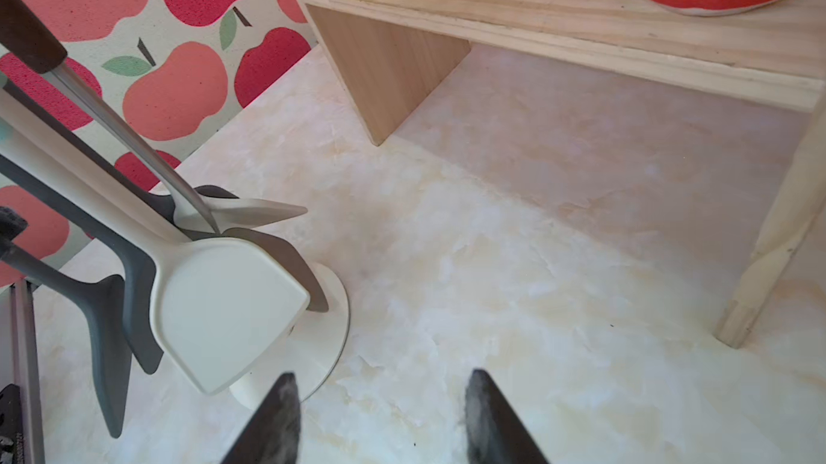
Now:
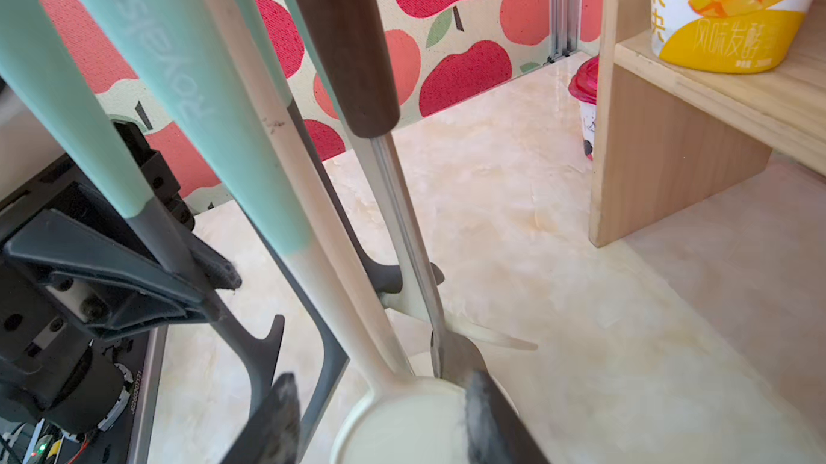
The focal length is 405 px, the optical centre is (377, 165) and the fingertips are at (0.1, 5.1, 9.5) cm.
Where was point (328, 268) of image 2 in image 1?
[47, 157]
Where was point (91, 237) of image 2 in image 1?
out of view
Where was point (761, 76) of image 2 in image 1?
out of view
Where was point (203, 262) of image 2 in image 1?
out of view
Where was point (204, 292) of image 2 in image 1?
out of view
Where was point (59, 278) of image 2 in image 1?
out of view
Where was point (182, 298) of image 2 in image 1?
out of view
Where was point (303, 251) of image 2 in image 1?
[9, 140]
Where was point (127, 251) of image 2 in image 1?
out of view
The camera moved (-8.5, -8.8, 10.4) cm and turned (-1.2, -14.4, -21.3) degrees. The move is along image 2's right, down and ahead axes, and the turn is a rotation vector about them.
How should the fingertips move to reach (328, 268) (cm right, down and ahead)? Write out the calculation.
Same point in image 1: (47, 157)
Lens distortion: small
With the camera's turn undone = (47, 157) rotated by (1.2, 14.4, 21.3) degrees = (210, 65)
Disparity in y = 65 - 268 = -203 px
Pixels from centre = 65 - 165 = -100 px
Depth = (focal length * move down - pixels from centre * move ahead) / disparity = (405 * (-8.8) - (-100) * 10.4) / (-203) = (-3564 - (-1040)) / (-203) = -2524 / (-203) = 12.4 cm
Right of the camera ~ -1.5 cm
Down from the camera ~ 2.9 cm
From the fingertips = (right, down, depth) - fingertips = (-1.5, 2.9, 12.4) - (0.1, 5.1, 9.5) = (-1.6, -2.2, 2.9) cm
Would closing now pinch that exact spot? no
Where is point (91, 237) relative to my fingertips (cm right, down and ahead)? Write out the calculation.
Same point in image 1: out of view, so can't triangulate
Depth ~ 16.0 cm
Right of the camera ~ -11.4 cm
Down from the camera ~ 2.7 cm
From the fingertips = (right, down, depth) - fingertips = (-11.4, 2.7, 16.0) - (0.1, 5.1, 9.5) = (-11.5, -2.4, 6.5) cm
Would closing now pinch that exact spot? no
